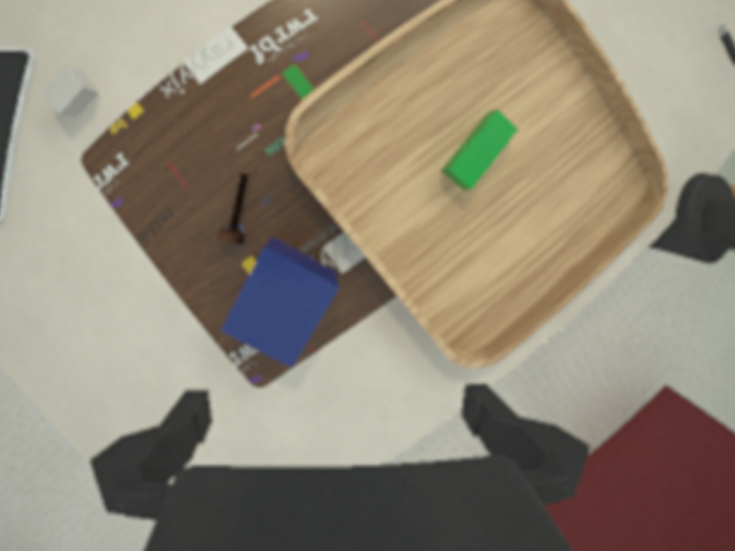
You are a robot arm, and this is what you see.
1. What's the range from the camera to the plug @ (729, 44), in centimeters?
That's 31.8 cm.
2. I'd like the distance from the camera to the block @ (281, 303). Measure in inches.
Looks like 10.8 in.
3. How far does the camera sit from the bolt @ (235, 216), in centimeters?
That's 29.7 cm.
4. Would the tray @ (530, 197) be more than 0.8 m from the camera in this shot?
nope
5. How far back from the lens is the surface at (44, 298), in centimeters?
Around 30.1 cm.
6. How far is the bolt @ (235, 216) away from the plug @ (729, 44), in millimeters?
About 533 mm, straight-line.
